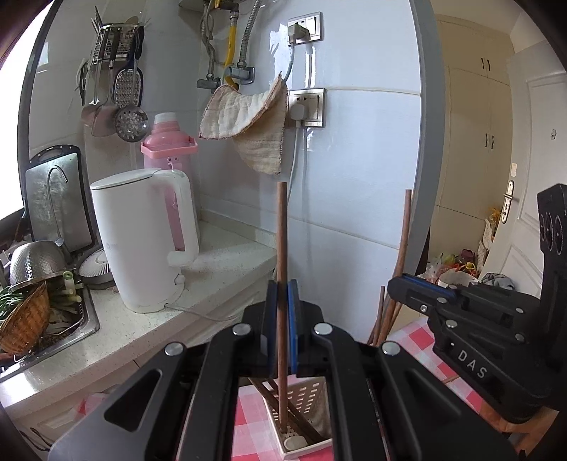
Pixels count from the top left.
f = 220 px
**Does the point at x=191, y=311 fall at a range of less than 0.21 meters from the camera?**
nope

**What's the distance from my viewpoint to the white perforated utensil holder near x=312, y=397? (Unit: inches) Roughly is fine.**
It's roughly 9 inches from the lens.

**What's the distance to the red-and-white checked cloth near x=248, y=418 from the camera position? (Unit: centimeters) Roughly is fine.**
Close to 26 centimeters.

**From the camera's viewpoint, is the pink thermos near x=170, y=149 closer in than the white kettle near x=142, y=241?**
nope

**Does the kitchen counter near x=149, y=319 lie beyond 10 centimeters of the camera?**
yep

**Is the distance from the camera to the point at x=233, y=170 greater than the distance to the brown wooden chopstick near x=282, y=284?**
yep

